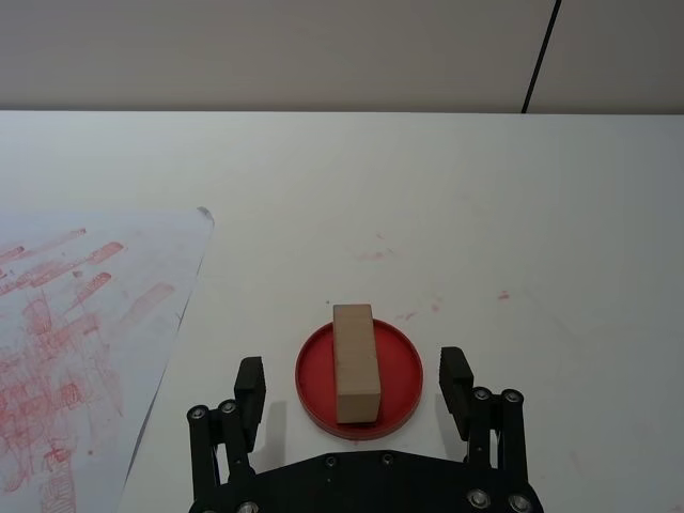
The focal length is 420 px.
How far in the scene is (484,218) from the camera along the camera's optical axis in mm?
299

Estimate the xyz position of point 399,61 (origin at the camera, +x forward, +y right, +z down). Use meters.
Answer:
(0.360, 0.050, -0.168)

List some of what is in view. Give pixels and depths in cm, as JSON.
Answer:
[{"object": "stamp", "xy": [357, 361], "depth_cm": 18.6}]

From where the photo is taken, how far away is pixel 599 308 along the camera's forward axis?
24.6 cm

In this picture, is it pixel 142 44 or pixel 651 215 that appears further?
pixel 142 44

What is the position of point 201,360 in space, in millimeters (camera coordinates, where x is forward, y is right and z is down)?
(229, -76, 57)

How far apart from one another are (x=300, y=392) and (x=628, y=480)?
0.151m

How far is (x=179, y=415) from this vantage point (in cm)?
20.9

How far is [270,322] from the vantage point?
0.245 m

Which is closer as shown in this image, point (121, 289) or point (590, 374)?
point (590, 374)

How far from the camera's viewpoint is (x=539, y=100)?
0.379 meters

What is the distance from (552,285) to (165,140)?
1.073ft

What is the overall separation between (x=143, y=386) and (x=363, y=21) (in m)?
0.310

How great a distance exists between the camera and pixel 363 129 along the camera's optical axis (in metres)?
0.369

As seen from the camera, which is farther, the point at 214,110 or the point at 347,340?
the point at 214,110

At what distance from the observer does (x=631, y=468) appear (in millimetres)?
187

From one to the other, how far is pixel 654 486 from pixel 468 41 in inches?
12.71

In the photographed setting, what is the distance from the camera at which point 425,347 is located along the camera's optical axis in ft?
0.760
